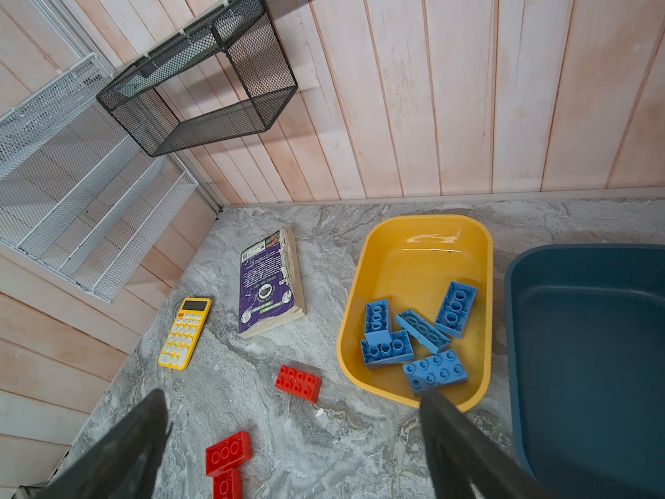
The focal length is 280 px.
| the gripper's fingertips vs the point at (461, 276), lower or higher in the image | Lower. |
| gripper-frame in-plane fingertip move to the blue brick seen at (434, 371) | Right: 6.8 inches and down: 7.4 inches. |
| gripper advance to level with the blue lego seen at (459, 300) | 9.0 inches. |
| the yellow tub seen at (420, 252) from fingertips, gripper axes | Right: 8.4 inches, down: 4.9 inches and forward: 13.1 inches. |
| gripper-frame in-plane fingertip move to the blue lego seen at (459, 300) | Right: 8.7 inches and down: 5.4 inches. |
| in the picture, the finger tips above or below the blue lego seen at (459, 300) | Below. |
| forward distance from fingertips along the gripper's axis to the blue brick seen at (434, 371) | 6.6 inches. |
